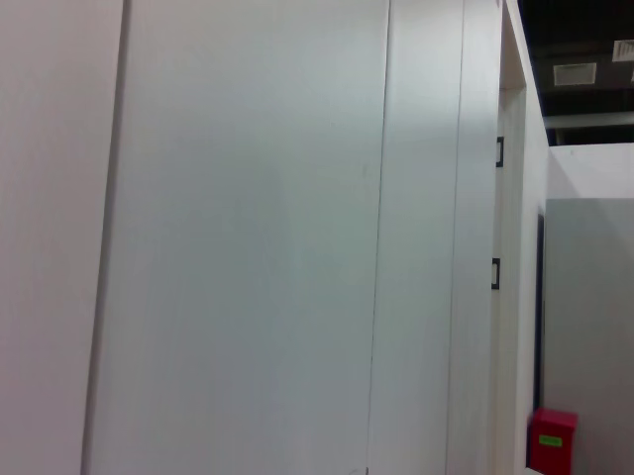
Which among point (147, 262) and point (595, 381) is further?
point (595, 381)

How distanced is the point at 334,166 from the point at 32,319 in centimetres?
30.8

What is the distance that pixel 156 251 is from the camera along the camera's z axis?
30.3 centimetres

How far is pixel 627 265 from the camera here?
92.73 inches

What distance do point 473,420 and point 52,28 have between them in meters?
1.018

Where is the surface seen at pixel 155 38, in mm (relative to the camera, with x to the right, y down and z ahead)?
(-77, -100, 301)

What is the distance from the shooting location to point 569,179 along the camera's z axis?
8.960ft

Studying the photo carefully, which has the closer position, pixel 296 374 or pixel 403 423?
pixel 296 374

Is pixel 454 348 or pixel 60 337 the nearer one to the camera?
pixel 60 337

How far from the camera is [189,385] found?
0.330 meters

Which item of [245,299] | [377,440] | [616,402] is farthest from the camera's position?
[616,402]

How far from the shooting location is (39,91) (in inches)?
9.40

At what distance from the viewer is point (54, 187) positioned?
246mm

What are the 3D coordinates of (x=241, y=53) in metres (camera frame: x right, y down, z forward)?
(-0.042, -0.114, 0.371)

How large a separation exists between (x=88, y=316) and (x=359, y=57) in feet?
1.222

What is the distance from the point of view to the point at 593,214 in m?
2.467

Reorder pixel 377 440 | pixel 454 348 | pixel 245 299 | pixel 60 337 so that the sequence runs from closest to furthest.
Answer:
1. pixel 60 337
2. pixel 245 299
3. pixel 377 440
4. pixel 454 348

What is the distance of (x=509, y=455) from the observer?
5.784 ft

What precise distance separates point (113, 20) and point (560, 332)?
240.7 centimetres

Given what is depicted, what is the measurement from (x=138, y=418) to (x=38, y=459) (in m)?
0.058

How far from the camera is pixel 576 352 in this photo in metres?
2.344

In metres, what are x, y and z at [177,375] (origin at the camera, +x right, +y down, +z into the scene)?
(-0.070, 0.072, 0.321)

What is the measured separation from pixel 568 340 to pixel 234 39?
2.315 m
